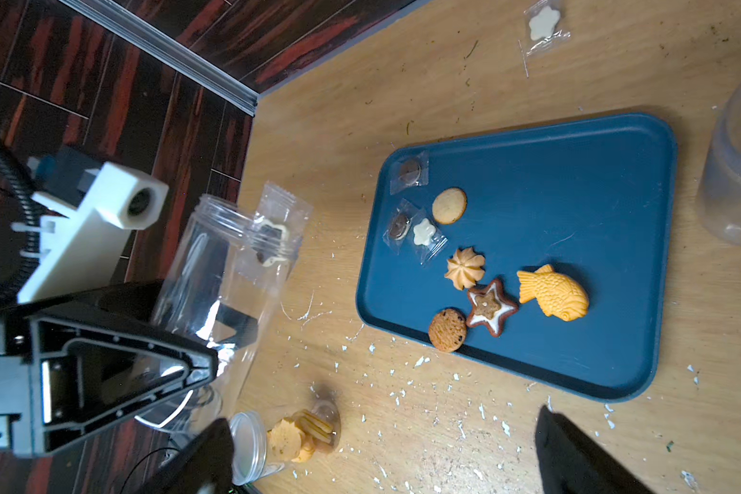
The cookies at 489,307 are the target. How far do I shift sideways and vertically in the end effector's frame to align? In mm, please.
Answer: 99 mm to the right, 92 mm down.
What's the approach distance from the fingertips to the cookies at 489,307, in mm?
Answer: 187 mm.
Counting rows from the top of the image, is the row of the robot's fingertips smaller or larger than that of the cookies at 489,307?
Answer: Larger.
